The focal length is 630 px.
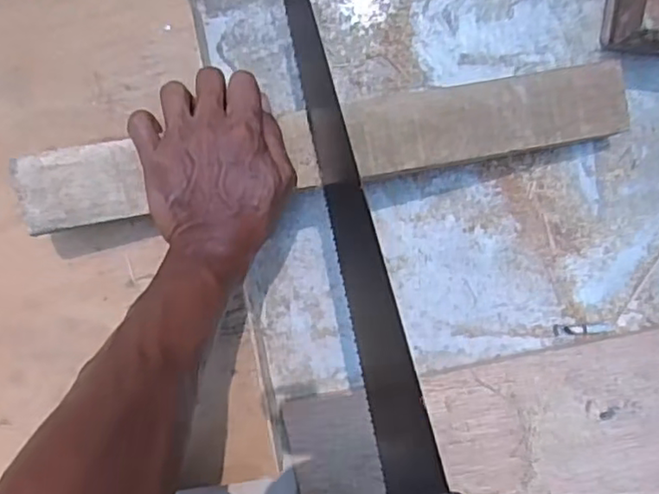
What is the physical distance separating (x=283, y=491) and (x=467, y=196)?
30.4cm

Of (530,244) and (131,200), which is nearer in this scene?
(131,200)

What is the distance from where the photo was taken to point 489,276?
54.5cm

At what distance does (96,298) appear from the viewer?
478 millimetres

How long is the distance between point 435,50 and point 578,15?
11.7 cm

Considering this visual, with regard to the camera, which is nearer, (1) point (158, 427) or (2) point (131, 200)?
(1) point (158, 427)

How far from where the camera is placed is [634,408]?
1.755 ft

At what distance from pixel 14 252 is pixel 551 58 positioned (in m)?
0.457

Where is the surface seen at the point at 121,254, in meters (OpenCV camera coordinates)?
(-0.158, 0.006, 0.469)

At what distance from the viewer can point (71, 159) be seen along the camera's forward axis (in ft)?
1.346

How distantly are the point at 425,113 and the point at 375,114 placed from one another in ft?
0.123

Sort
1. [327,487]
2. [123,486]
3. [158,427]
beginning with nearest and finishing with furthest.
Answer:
[123,486]
[158,427]
[327,487]

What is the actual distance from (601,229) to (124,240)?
0.387m

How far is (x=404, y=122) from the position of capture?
0.463 meters

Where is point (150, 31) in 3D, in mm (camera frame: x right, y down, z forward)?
(-132, -159, 462)

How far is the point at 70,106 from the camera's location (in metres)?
0.468

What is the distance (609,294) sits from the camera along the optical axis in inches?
21.38

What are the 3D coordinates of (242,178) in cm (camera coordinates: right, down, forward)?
(-5.6, -4.4, 40.1)

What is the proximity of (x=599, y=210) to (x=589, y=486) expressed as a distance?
9.08 inches

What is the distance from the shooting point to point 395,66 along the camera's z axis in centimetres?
53.6

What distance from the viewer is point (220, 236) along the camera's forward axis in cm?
40.2

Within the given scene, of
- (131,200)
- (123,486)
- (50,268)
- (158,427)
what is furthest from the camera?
(50,268)

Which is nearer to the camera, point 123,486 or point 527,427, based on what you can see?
point 123,486
